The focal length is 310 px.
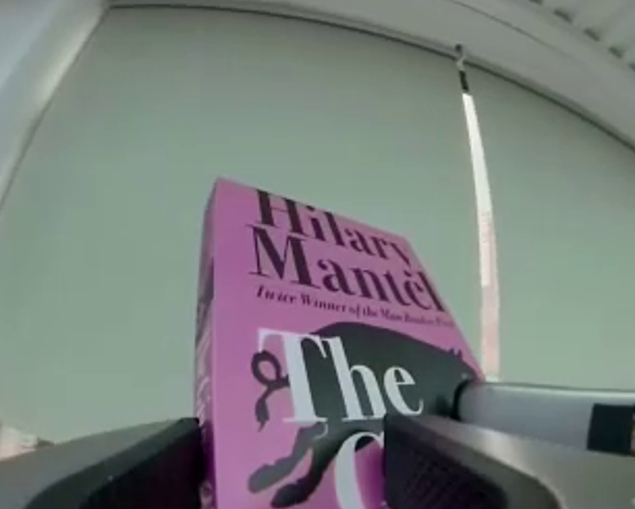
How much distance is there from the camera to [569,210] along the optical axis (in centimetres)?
127.0

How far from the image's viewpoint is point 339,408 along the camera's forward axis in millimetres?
102

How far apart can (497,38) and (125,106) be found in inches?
69.35

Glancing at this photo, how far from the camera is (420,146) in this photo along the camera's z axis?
1162 mm

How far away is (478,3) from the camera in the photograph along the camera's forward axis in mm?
1214

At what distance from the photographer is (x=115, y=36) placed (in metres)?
1.072

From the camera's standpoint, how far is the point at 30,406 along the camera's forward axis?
2.117ft

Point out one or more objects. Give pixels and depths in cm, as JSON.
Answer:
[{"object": "book", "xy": [324, 366], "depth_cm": 10.9}]

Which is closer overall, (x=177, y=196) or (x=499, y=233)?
(x=177, y=196)

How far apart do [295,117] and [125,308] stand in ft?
2.815

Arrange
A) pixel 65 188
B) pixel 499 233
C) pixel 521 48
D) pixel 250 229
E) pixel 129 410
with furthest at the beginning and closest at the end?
pixel 521 48 > pixel 499 233 > pixel 65 188 > pixel 129 410 > pixel 250 229

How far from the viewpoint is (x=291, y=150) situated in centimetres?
104.3

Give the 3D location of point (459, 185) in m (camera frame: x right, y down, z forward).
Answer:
(0.548, -0.266, 1.151)

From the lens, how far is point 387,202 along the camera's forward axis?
1054 mm

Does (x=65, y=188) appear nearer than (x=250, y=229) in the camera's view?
No

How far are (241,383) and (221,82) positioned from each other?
49.51 inches

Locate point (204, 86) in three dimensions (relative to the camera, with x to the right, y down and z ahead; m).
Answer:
(-0.417, -0.641, 1.062)

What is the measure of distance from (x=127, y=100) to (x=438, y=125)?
1225 mm
